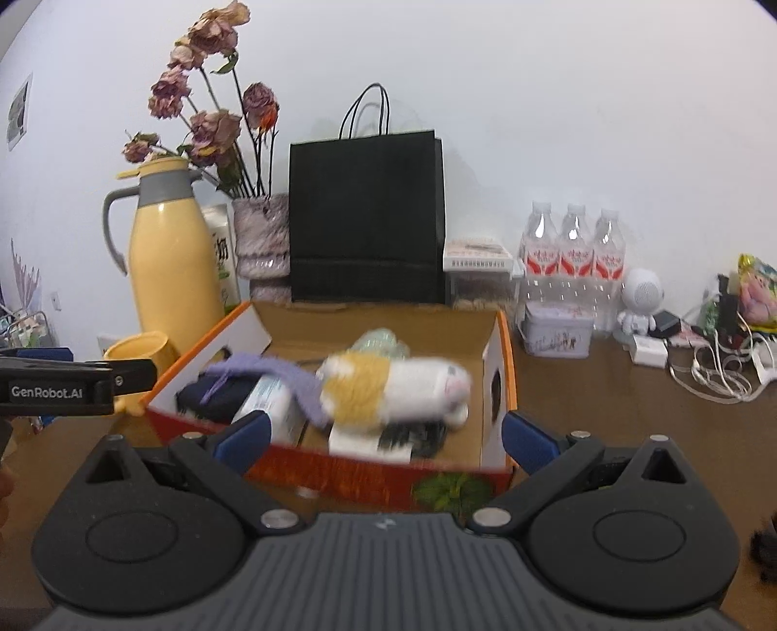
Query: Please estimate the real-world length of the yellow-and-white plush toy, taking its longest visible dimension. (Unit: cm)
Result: 11.3 centimeters.
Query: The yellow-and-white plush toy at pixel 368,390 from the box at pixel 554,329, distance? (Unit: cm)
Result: 35.2 centimeters.
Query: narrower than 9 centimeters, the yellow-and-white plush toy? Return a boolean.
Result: True
